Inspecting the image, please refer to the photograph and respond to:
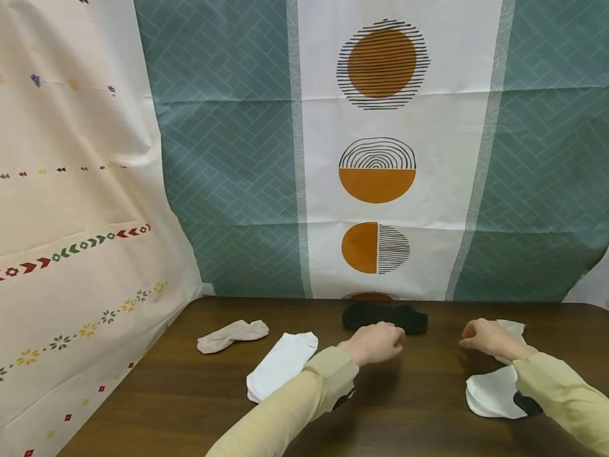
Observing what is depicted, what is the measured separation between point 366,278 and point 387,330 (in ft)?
0.767

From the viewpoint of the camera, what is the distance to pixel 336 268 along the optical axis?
709 millimetres

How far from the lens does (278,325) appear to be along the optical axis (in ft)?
2.212

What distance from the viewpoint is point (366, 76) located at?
1.744 feet

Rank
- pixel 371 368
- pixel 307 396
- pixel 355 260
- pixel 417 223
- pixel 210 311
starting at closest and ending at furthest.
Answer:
pixel 307 396, pixel 371 368, pixel 417 223, pixel 355 260, pixel 210 311

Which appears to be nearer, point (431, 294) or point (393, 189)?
point (393, 189)

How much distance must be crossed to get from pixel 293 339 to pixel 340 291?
188 millimetres

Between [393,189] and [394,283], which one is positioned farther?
[394,283]

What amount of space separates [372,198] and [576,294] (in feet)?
1.724

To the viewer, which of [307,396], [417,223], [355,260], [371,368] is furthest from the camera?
[355,260]

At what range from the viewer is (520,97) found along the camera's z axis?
0.472 meters

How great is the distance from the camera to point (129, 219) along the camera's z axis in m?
0.602

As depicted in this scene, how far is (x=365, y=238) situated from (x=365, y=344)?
10.91 inches

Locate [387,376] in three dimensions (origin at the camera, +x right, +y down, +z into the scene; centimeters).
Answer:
(14.9, 29.3, 52.7)

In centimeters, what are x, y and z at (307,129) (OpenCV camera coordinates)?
(0.7, -22.2, 60.4)

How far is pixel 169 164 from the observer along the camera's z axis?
606 millimetres

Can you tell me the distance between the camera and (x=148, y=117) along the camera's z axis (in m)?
0.564

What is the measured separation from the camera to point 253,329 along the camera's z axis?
654mm

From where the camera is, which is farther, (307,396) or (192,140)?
(192,140)

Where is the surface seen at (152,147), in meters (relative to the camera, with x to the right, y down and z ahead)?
(-0.282, -0.168, 0.578)

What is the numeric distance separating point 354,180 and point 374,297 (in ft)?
1.091

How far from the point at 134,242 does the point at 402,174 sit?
0.554 m

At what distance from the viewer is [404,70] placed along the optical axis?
1.657ft
